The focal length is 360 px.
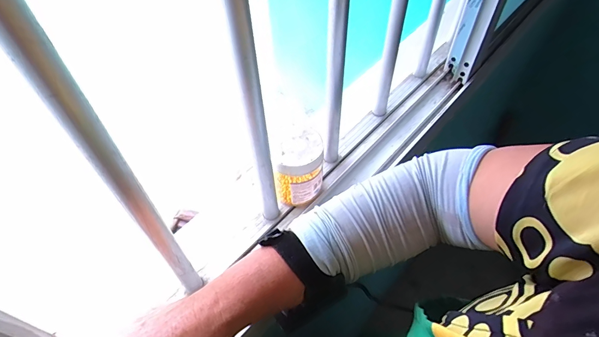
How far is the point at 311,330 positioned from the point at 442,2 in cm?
99.7

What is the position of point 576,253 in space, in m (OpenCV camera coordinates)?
(0.147, 0.045, 0.189)

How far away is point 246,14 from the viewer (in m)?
0.234

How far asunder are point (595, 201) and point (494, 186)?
59mm

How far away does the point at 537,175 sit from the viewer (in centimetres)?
22.0

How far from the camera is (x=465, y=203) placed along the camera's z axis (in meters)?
0.263

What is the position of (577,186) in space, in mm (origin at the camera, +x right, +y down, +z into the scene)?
(152, 10, 194)

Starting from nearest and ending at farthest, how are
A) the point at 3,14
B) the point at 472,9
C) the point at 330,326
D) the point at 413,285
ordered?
the point at 3,14
the point at 472,9
the point at 330,326
the point at 413,285

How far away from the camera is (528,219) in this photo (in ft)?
0.708

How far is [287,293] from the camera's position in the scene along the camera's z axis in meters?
0.277

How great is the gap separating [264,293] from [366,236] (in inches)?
3.58

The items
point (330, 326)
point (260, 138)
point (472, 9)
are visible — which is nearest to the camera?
point (260, 138)

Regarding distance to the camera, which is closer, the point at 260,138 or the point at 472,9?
the point at 260,138

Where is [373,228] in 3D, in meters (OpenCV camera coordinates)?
(0.060, 0.048, 0.286)

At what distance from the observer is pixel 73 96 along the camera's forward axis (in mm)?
177

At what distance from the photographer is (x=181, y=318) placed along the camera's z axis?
0.877 ft

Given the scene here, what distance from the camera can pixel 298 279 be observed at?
279 millimetres

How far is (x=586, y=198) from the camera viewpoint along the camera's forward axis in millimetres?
190

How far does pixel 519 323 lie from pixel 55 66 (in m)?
0.270

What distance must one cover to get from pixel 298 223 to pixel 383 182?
8.0 centimetres

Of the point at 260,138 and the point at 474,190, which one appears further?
the point at 260,138

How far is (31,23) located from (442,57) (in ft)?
2.004

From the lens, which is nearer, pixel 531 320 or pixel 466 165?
pixel 531 320
